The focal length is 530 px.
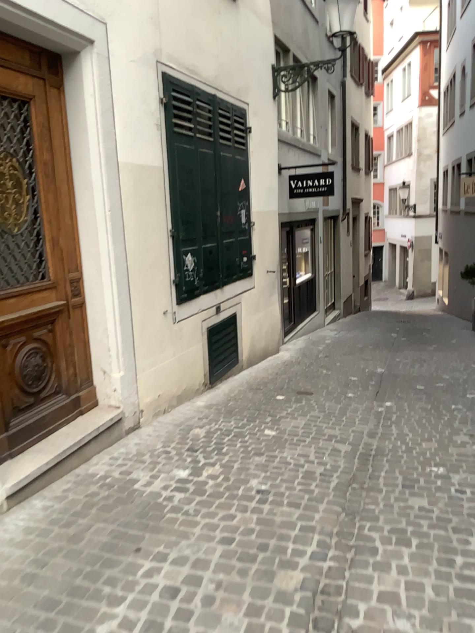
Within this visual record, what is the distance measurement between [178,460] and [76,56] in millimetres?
2826

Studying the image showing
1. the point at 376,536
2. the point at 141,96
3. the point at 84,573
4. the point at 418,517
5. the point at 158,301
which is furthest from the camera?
the point at 158,301

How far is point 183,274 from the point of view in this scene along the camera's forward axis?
486 cm

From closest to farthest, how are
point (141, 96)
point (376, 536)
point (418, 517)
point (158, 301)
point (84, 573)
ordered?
point (84, 573) → point (376, 536) → point (418, 517) → point (141, 96) → point (158, 301)

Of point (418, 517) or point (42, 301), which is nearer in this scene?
point (418, 517)

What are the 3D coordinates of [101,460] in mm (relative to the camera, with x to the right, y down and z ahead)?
(-937, 994, 3607)

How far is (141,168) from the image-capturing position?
414cm

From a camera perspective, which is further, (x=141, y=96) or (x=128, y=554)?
(x=141, y=96)

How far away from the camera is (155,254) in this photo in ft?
14.5

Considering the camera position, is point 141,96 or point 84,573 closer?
point 84,573

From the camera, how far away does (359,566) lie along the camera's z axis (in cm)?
242

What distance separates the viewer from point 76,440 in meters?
3.53

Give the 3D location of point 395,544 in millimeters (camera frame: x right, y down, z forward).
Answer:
(772, 1126, 2590)

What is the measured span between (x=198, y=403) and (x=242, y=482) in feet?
5.53

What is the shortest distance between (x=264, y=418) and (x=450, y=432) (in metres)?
1.51

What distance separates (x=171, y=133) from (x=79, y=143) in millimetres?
1149

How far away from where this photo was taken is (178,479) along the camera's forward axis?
11.0 ft

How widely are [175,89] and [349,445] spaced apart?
3341mm

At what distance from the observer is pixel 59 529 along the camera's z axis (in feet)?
9.02

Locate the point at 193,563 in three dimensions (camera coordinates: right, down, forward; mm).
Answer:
(-212, 1163, 2461)

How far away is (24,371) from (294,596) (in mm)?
2145

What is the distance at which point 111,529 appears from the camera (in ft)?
9.04

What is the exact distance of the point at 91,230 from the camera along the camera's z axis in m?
3.78
